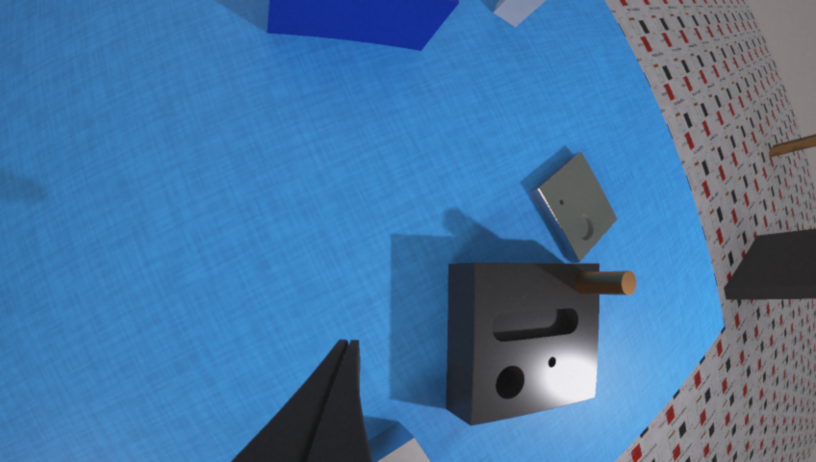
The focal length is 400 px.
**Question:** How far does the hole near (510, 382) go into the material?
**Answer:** About 25 mm

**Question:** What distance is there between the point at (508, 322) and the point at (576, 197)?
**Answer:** About 120 mm

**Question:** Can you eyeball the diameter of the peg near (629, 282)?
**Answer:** About 15 mm

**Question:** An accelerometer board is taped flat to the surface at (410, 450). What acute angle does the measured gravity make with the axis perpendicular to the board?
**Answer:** About 0 deg

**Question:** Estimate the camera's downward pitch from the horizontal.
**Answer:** About 69 deg

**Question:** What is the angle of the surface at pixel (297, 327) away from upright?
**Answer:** About 90 deg

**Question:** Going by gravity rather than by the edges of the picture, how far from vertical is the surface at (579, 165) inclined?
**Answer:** About 90 deg

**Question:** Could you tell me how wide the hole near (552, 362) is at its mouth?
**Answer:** About 8 mm

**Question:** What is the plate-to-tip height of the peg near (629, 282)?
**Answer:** About 43 mm

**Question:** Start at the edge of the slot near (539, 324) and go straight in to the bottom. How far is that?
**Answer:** About 11 mm

